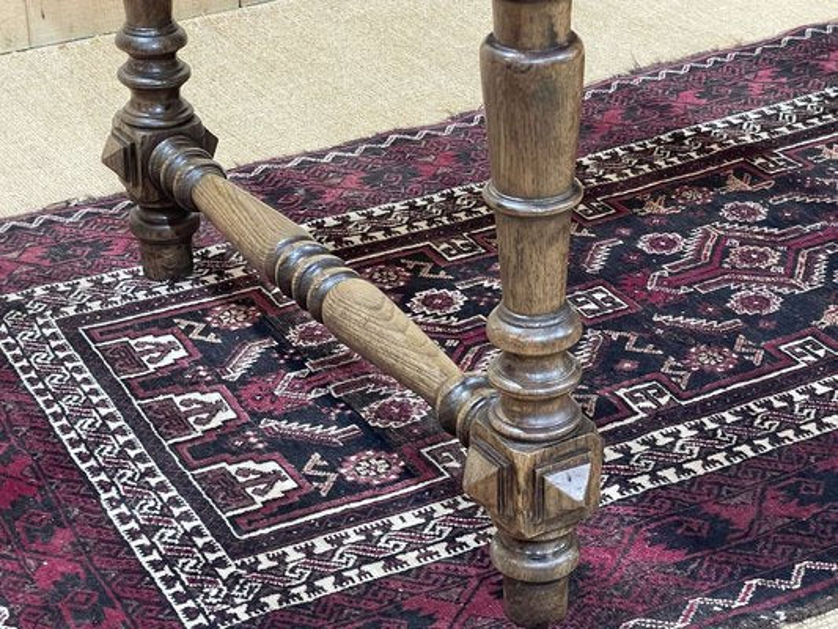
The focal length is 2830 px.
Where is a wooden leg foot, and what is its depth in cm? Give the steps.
Location: (164, 242)
Endpoints: (156, 211), (175, 279)
Apparent span = √((175 - 156)² + (279 - 211)²) = 71 px
Real span ≈ 7.0 cm
Depth = focal length × real span / apparent span = 2830 × 7.0 / 71 = 279.0 cm
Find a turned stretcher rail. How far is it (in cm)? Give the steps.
Location: (323, 285)
Endpoints: (159, 147), (474, 411)
Apparent span = √((474 - 159)² + (411 - 147)²) = 411 px
Real span ≈ 36.8 cm
Depth = focal length × real span / apparent span = 2830 × 36.8 / 411 = 253.4 cm
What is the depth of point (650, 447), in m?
2.535
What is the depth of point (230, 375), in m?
2.671
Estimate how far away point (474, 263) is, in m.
2.862
